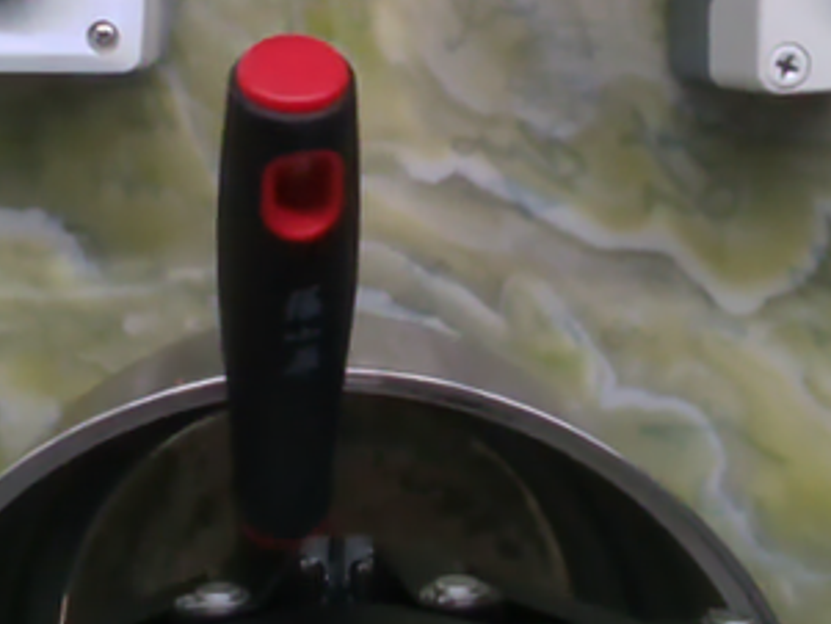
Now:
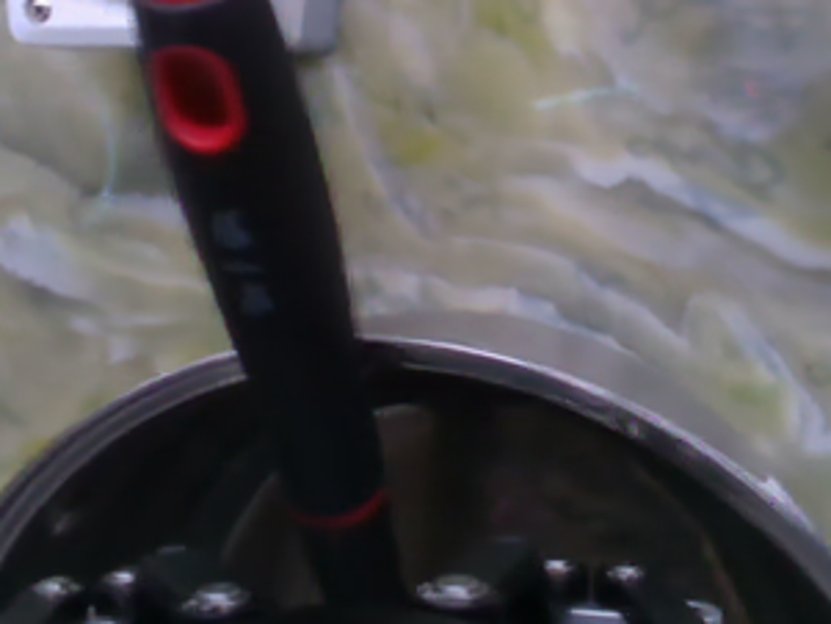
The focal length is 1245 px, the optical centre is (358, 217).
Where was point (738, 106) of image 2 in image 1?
[547, 107]
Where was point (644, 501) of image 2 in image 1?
[478, 466]
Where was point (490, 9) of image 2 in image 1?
[321, 18]
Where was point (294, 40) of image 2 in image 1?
[150, 56]
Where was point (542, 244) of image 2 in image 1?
[375, 238]
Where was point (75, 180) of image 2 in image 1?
out of view
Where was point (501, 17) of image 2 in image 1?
[332, 26]
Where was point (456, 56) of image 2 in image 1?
hidden
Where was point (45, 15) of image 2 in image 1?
out of view
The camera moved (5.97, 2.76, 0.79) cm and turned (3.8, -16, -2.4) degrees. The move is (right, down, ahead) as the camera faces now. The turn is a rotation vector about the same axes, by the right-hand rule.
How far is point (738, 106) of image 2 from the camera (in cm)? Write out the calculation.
In image 1: (547, 107)
Lens distortion: small
Without the rotation = (547, 107) rotated by (-3.8, 16, 2.4) degrees = (931, 201)
Disparity in x = 931 - 738 = 193 px
Pixels from centre = 931 - 358 = 573 px
Depth = (focal length · move right - pixels from centre · move ahead) / disparity = (1245 · 5.97 - 573 · 0.79) / 193 = (7432.65 - 452.67) / 193 = 6979.98 / 193 = 36.2 cm
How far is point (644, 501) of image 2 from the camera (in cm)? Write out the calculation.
In image 1: (478, 466)
Lens distortion: small
Without the rotation = (478, 466) rotated by (-3.8, 16, 2.4) degrees = (840, 587)
Disparity in x = 840 - 644 = 196 px
Pixels from centre = 840 - 358 = 482 px
Depth = (focal length · move right - pixels from centre · move ahead) / disparity = (1245 · 5.97 - 482 · 0.79) / 196 = (7432.65 - 380.78) / 196 = 7051.87 / 196 = 36.0 cm
